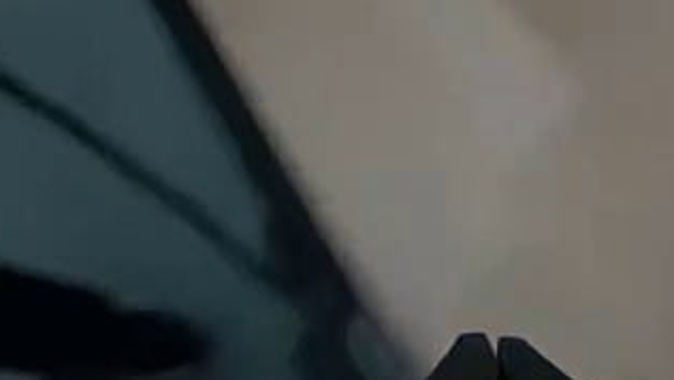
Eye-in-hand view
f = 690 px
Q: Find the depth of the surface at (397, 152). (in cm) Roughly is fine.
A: about 30 centimeters
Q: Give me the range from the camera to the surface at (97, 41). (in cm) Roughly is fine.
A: about 37 centimeters
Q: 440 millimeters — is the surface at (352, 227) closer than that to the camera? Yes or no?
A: yes
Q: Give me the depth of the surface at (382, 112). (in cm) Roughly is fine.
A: about 30 centimeters
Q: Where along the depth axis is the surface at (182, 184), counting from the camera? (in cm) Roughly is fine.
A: about 33 centimeters
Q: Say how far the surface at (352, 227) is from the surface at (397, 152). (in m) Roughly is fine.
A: about 0.04 meters
